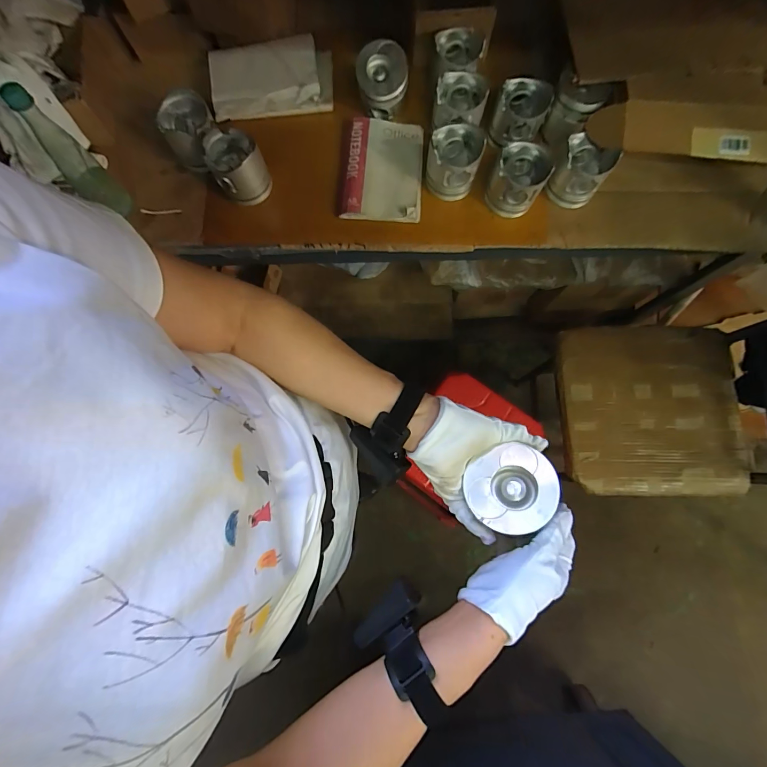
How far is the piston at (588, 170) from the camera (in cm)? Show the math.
Edge pixels: (595, 143), (562, 207)
Physical size ≈ 12.6 cm
Size in the image = sqrt((595 - 562)^2 + (207 - 143)^2) = 72 px
Focal length ≈ 370 px
Depth = focal length * physical size / size in the image = 370 * 12.6 / 72 = 64.8 cm
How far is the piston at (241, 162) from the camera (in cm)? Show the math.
Edge pixels: (214, 128), (258, 203)
Physical size ≈ 15.2 cm
Size in the image = sqrt((258 - 214)^2 + (203 - 128)^2) = 87 px
Depth = focal length * physical size / size in the image = 370 * 15.2 / 87 = 64.6 cm
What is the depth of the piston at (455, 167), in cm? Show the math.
Edge pixels: (454, 124), (454, 201)
Physical size ≈ 13.6 cm
Size in the image = 201 - 124 = 77 px
Depth = focal length * physical size / size in the image = 370 * 13.6 / 77 = 65.4 cm
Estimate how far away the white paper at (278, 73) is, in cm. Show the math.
Edge pixels: (210, 85), (332, 71)
Physical size ≈ 23.2 cm
Size in the image = sqrt((332 - 210)^2 + (85 - 71)^2) = 123 px
Depth = focal length * physical size / size in the image = 370 * 23.2 / 123 = 69.8 cm
